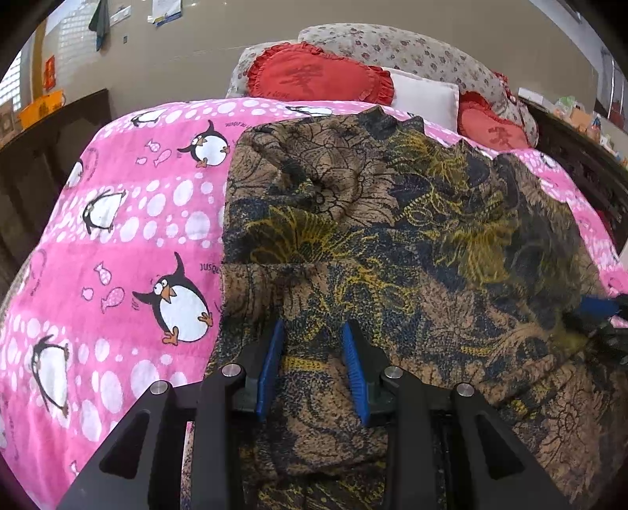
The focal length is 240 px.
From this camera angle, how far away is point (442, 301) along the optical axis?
0.408 ft

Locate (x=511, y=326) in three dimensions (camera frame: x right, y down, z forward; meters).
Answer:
(0.123, 0.043, 0.108)

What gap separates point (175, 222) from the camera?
153 mm

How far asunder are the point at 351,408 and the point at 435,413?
39mm

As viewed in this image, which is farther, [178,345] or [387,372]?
[178,345]

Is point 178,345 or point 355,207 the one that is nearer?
point 178,345

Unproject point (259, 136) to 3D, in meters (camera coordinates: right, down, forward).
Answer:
(-0.040, -0.088, 0.162)

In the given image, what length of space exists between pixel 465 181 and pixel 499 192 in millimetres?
38

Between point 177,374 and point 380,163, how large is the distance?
205mm

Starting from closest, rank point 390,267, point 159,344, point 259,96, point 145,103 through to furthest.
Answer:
1. point 159,344
2. point 390,267
3. point 259,96
4. point 145,103

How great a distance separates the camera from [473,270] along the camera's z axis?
0.452 feet

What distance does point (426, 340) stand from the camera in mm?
110

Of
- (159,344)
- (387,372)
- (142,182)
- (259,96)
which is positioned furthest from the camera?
(259,96)

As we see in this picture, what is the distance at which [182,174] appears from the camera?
0.565 feet

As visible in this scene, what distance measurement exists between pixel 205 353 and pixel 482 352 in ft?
0.487

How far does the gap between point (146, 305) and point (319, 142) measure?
171mm

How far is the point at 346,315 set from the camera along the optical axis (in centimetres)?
11.9

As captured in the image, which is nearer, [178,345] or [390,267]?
[178,345]

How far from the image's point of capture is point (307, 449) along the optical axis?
2.93 inches

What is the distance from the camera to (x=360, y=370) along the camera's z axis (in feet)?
0.262

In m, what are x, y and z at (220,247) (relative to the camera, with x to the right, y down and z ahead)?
(-0.061, -0.005, 0.150)

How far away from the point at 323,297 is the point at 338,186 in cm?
9.1

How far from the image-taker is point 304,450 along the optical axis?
7.4cm
